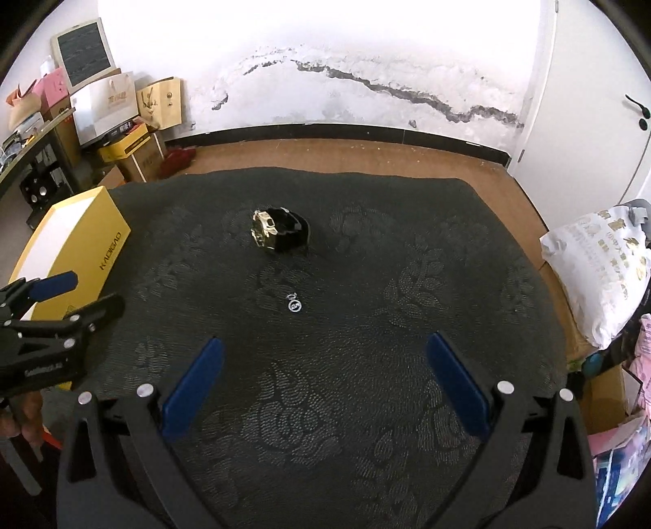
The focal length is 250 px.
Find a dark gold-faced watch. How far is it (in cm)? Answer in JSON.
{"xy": [279, 228], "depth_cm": 29.0}
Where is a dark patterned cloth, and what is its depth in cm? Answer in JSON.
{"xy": [326, 421], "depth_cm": 19.7}
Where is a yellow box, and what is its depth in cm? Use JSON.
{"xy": [129, 145], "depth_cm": 94.4}
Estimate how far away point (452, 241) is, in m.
0.33
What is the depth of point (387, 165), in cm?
126.1
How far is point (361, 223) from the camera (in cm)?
34.6
